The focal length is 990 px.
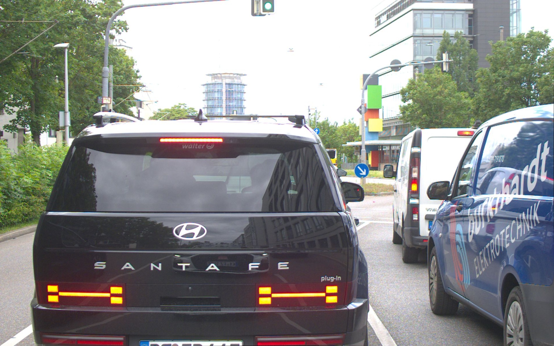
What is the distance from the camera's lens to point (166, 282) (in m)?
4.89

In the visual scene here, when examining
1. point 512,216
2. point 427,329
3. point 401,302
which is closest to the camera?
point 512,216

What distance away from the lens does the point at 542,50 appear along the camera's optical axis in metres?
65.0

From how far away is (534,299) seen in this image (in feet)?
19.9

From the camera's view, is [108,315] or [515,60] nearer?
[108,315]

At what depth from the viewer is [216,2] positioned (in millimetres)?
28379

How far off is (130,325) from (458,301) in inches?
193

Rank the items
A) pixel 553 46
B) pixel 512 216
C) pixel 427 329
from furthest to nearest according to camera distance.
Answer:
pixel 553 46, pixel 427 329, pixel 512 216

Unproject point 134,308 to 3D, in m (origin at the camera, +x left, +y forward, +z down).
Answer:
(0.69, 4.86, 0.68)

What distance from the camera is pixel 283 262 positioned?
4912 mm

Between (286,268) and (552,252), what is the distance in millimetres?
1796

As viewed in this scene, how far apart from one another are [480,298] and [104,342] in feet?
11.9

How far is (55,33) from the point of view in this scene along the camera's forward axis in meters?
46.2

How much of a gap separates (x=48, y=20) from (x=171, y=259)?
1560 inches

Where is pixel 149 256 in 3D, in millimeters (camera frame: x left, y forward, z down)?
(622, 4873, 424)

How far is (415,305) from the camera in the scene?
33.5 feet

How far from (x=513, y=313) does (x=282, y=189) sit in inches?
99.5

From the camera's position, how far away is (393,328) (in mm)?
8767

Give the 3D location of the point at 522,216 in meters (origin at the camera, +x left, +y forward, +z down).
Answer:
(-1.60, 6.41, 0.30)

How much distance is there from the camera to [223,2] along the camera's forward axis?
2820 centimetres

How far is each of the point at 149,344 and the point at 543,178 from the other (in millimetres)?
2803

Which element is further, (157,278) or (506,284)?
(506,284)

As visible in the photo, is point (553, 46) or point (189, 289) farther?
point (553, 46)
